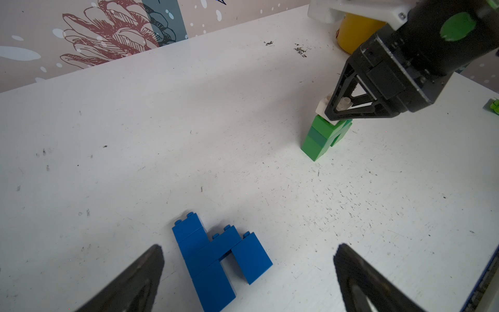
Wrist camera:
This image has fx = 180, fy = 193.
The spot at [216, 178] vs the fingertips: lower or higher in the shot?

The spot at [216, 178] is higher in the shot.

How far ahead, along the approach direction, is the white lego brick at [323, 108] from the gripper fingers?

Close to 0.170 m.

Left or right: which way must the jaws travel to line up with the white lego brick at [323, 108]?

The white lego brick at [323, 108]? right.

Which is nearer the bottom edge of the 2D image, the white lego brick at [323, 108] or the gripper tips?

The gripper tips are closer to the bottom edge than the white lego brick at [323, 108].

